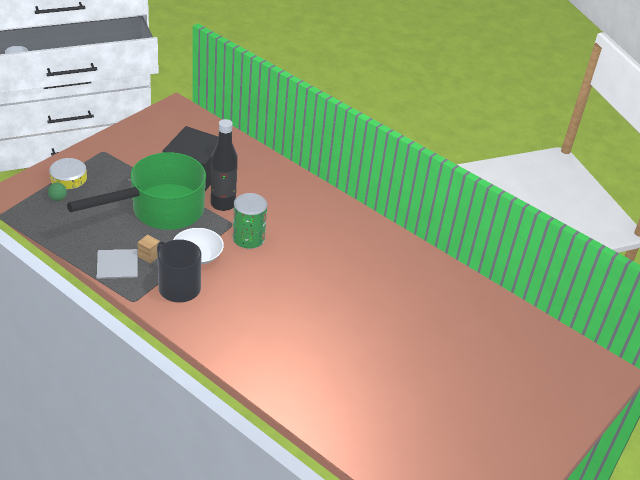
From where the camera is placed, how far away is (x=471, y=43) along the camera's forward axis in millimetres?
4250

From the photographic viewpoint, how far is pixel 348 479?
1.795 m

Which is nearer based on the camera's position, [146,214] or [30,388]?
[30,388]

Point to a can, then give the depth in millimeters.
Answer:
(249, 220), 2160 millimeters

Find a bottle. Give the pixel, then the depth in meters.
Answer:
[224,169], 2.231 meters

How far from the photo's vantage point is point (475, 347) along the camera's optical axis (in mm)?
2058

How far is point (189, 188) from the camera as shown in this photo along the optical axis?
235.4 cm

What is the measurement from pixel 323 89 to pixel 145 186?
5.487 feet

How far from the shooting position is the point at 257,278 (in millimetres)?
2154

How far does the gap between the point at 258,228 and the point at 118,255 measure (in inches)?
12.36

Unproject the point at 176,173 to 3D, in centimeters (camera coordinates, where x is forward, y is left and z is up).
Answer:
(233.9, 34.3, 15.9)

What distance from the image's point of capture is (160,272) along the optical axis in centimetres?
204.3

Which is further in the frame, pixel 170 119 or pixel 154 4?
pixel 154 4

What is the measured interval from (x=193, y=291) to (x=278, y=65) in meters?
2.075

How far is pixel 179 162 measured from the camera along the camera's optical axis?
2317mm

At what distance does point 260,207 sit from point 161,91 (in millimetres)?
1743

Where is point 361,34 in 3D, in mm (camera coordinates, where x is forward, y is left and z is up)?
(4223, -179, 886)

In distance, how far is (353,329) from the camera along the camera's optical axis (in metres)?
2.066

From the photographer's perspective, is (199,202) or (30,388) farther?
(199,202)
